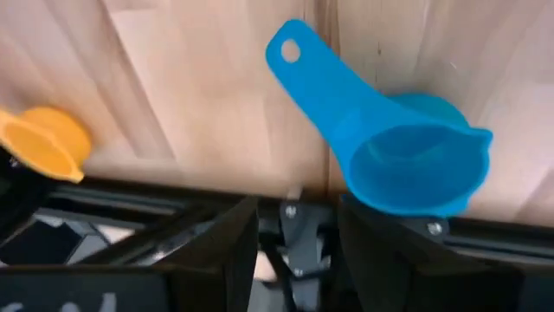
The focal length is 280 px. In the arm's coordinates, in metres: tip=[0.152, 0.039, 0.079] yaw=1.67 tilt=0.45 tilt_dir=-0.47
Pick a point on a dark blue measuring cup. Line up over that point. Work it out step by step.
Dark blue measuring cup: pixel (410, 151)
Going straight down, the gripper lands at: (319, 130)
Gap right in the picture: about 0.059 m
Gap up in the picture: about -0.032 m
Picture right, in the arm's axes = (cos(yaw), sin(yaw)) = (cos(1.67), sin(1.67)) = (-0.099, 0.995)
Picture up, in the arm's axes = (-sin(yaw), cos(yaw)) = (-0.995, -0.099)
Move = gap right * picture right + gap up * picture up = 0.059 * (-0.099, 0.995) + (-0.032) * (-0.995, -0.099) = (0.026, 0.062) m
Target = tip + move = (0.152, 0.039) + (0.026, 0.062) = (0.178, 0.101) m
Distance to move = sqrt(0.026^2 + 0.062^2) = 0.067 m
Already lined up (within 0.02 m)? 0.067 >= 0.02, so no
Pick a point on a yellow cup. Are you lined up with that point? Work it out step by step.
Yellow cup: pixel (45, 138)
Going straight down, the gripper lands at: (319, 130)
Gap right in the picture: about -0.233 m
Gap up in the picture: about -0.061 m
Picture right, in the arm's axes = (cos(yaw), sin(yaw)) = (cos(1.67), sin(1.67)) = (-0.099, 0.995)
Picture up, in the arm's axes = (-sin(yaw), cos(yaw)) = (-0.995, -0.099)
Move = gap right * picture right + gap up * picture up = -0.233 * (-0.099, 0.995) + (-0.061) * (-0.995, -0.099) = (0.084, -0.226) m
Target = tip + move = (0.152, 0.039) + (0.084, -0.226) = (0.236, -0.187) m
Distance to move = sqrt(0.084^2 + (-0.226)^2) = 0.241 m
Lined up (within 0.02 m)? 0.241 >= 0.02, so no
